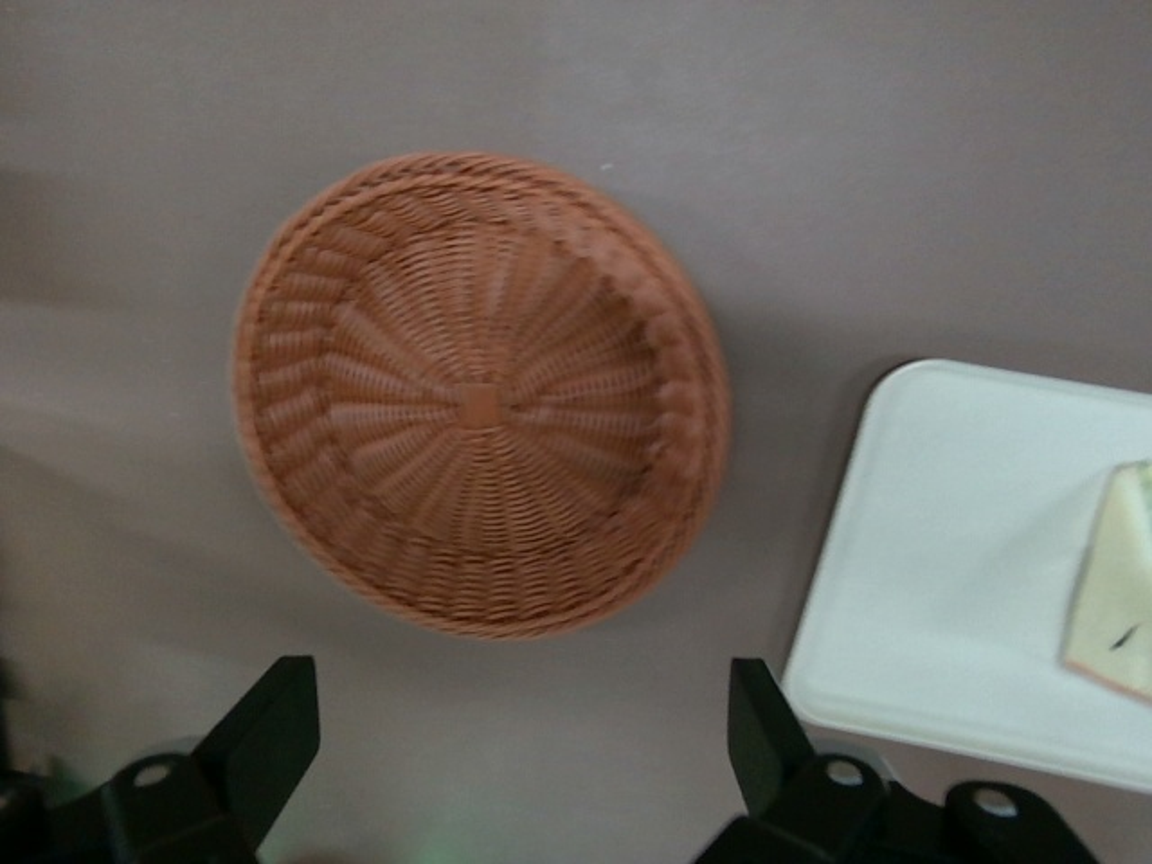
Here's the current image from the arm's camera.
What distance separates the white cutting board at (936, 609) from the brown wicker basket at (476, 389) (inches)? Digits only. 13.2
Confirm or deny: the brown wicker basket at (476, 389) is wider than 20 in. Nope
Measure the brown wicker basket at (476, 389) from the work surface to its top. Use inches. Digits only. 2.4
